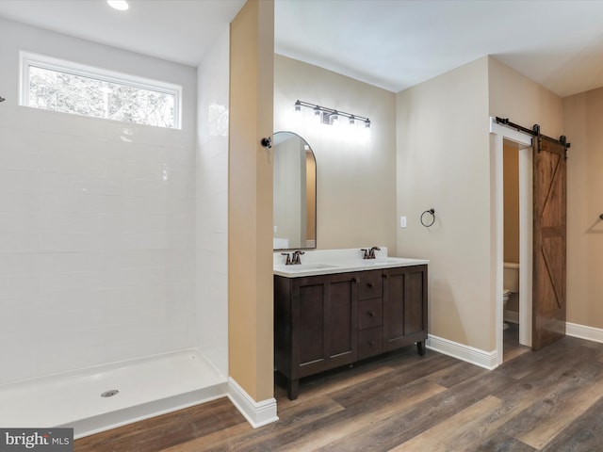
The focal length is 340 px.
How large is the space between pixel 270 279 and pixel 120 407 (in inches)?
47.2

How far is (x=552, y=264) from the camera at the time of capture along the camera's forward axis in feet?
11.6

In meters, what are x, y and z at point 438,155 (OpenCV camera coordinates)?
(1.34, -0.69, 3.31)

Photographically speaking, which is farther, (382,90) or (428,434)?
(382,90)

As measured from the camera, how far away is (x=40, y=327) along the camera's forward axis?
2.43 metres

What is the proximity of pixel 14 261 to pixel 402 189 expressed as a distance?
3.43 m

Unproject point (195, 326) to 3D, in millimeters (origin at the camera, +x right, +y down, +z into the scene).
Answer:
(-952, 901, 3039)

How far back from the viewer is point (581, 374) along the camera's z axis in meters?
2.76

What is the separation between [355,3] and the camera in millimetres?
2266

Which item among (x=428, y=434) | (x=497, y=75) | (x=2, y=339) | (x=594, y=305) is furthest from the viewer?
(x=594, y=305)

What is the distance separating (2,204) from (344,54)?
2.83 m

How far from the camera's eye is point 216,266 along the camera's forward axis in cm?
264

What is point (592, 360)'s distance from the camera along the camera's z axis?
305 cm

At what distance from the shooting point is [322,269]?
8.03 ft

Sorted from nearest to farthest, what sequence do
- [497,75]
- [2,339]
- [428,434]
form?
1. [428,434]
2. [2,339]
3. [497,75]

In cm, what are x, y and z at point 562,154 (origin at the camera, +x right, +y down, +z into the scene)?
(285, -78, 370)

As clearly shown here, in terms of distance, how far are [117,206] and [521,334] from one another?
4.00 m

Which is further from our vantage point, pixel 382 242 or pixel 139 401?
pixel 382 242

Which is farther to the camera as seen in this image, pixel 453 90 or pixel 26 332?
pixel 453 90

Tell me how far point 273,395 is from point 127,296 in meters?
1.44

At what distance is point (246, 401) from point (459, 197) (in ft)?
8.11

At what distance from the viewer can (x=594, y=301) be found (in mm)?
3607

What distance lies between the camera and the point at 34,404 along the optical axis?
2131 millimetres
